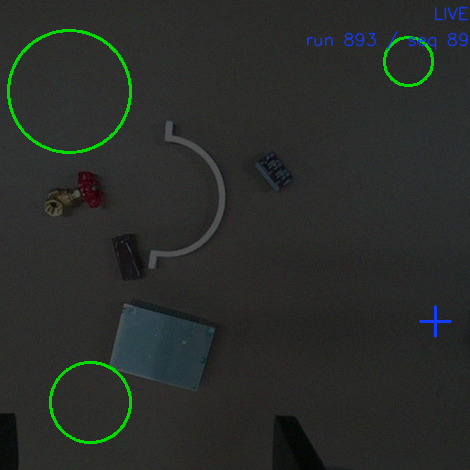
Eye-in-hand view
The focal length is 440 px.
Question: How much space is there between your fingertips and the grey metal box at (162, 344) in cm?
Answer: 44.2 centimeters

